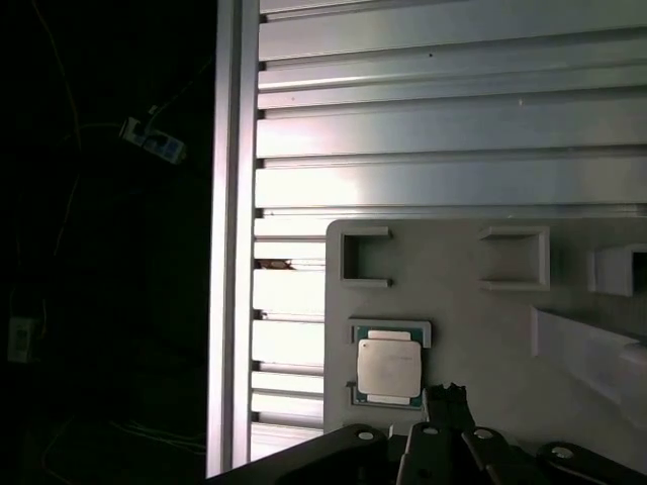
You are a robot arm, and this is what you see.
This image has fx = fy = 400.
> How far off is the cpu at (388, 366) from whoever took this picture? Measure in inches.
10.4 inches
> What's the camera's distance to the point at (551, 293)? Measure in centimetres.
25.1 centimetres
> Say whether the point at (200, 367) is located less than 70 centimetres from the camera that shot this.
Nope
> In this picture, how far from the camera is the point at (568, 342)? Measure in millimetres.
202 millimetres
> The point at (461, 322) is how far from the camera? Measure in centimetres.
26.2 centimetres
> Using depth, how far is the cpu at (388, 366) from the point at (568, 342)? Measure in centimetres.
10.6 centimetres
